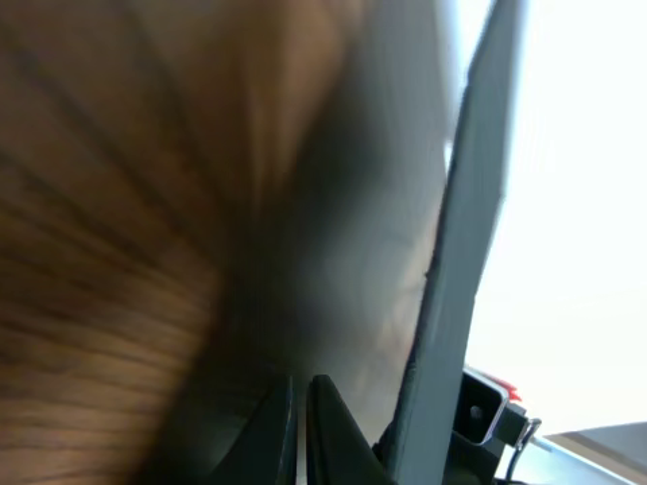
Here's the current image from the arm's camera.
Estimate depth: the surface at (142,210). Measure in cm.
10 cm
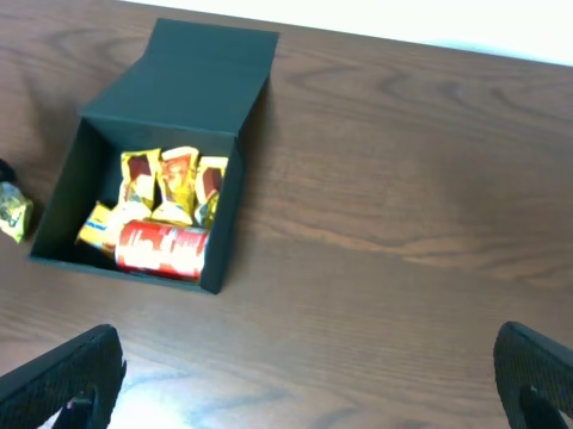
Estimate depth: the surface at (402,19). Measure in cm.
57 cm
